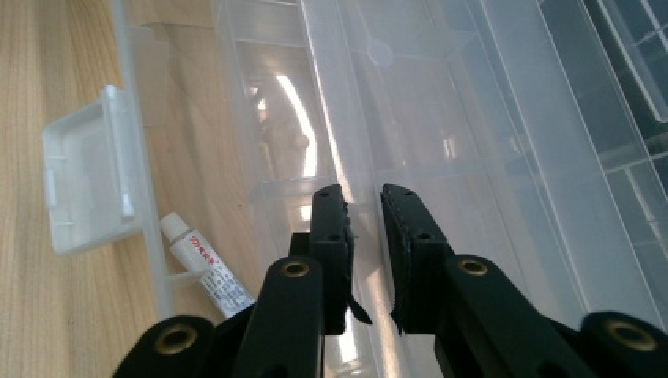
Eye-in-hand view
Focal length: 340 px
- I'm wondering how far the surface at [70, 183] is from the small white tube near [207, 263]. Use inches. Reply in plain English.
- Going straight from the small white tube near [207, 263] to the surface at [70, 183] covers 3.5 inches.
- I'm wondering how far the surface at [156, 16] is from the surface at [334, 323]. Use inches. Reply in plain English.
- Going straight from the surface at [334, 323] to the surface at [156, 16] covers 11.9 inches.
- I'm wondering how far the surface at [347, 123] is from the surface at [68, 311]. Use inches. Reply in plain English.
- Going straight from the surface at [68, 311] to the surface at [347, 123] covers 7.7 inches.
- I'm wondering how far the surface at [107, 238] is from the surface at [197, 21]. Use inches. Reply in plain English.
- Going straight from the surface at [197, 21] to the surface at [107, 238] covers 8.7 inches.
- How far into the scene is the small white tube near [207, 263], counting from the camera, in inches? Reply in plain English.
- The camera sees the small white tube near [207, 263] at a depth of 8.7 inches.
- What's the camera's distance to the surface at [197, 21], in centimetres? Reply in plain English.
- From the lens, the surface at [197, 21] is about 29.5 centimetres away.
